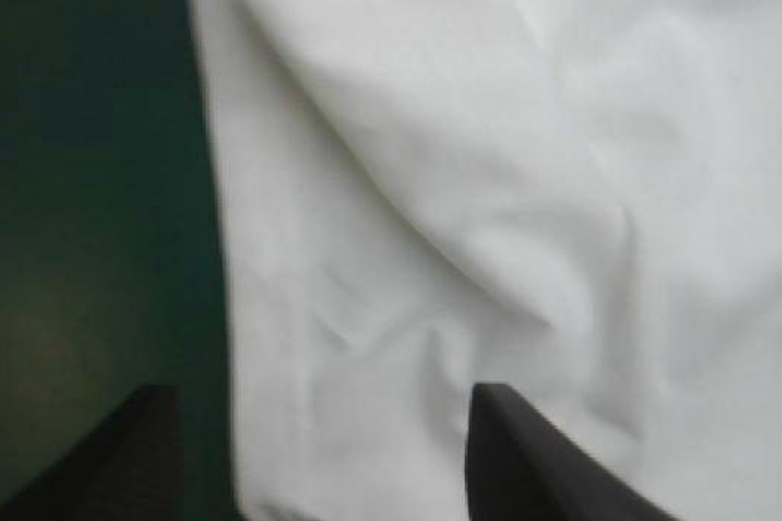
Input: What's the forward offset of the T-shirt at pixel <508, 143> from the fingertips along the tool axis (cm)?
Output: Around 8.8 centimeters forward.
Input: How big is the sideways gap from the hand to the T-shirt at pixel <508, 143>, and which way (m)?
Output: Estimate: 0.048 meters to the right.
